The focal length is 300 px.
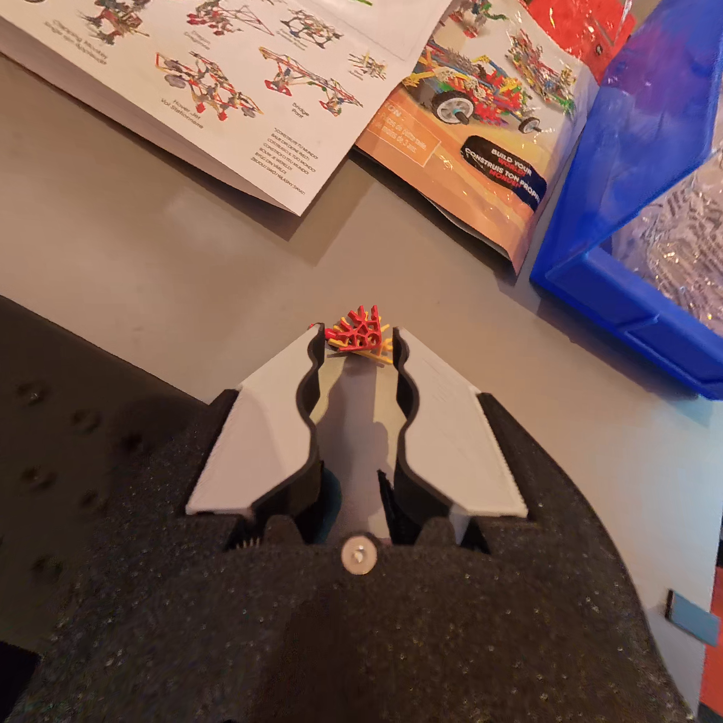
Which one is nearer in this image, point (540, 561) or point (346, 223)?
point (540, 561)

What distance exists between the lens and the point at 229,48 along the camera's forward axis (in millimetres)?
162

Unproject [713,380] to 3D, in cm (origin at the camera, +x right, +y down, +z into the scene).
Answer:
(23.1, 1.3, 19.9)

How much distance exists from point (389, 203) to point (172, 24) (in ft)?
0.462

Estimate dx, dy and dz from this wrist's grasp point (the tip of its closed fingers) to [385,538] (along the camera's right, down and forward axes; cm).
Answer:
(1.2, 10.9, 0.9)

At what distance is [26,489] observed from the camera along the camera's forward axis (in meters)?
0.111

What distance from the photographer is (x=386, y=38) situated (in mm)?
196

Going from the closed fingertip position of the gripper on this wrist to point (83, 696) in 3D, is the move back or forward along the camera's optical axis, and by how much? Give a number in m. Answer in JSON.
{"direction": "back", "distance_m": 0.115}

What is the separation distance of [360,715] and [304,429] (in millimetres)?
52

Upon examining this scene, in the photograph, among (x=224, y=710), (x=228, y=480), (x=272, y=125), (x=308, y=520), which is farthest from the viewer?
(x=272, y=125)

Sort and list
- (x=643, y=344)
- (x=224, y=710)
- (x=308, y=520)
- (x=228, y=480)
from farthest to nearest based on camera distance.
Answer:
(x=643, y=344), (x=308, y=520), (x=228, y=480), (x=224, y=710)

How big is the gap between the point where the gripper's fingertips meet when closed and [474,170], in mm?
148

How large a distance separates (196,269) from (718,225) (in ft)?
1.034

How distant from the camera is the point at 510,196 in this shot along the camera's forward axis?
207mm

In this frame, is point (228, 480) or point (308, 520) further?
point (308, 520)

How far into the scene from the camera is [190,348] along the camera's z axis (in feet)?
0.499

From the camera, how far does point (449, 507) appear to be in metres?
0.065

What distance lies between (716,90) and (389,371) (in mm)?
190

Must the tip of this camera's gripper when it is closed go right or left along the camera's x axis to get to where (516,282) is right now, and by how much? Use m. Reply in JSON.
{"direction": "right", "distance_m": 0.110}

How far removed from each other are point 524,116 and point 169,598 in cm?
33.7

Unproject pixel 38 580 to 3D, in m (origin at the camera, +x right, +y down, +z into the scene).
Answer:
(-0.115, 0.078, 0.108)

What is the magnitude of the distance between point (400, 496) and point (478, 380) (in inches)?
5.22

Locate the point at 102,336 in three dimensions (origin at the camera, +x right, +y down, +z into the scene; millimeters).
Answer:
(-122, -12, 143)

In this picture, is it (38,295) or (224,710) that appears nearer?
(224,710)

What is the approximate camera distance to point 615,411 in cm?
21.9

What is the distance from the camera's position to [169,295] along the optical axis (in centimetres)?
15.4

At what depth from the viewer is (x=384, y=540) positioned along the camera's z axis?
0.528ft
